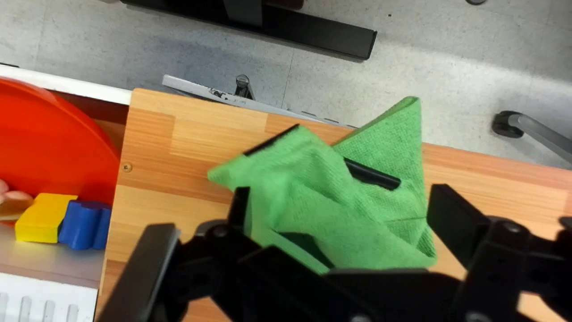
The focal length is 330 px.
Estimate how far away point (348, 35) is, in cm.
79.9
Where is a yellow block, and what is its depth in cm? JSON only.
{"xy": [38, 222], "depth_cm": 31.7}
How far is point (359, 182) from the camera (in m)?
0.248
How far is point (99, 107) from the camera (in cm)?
28.9
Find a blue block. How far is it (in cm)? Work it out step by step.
Position in the image: (84, 229)
Edge pixels: (80, 249), (89, 201)
Size in pixels = √((89 - 80)² + (249 - 201)²) = 49 px
Physical size ≈ 4.6 cm
Distance = focal length × physical size / size in pixels = 330 × 4.6 / 49 = 31.0 cm
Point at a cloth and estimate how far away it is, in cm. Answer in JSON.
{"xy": [344, 224], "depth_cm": 23.1}
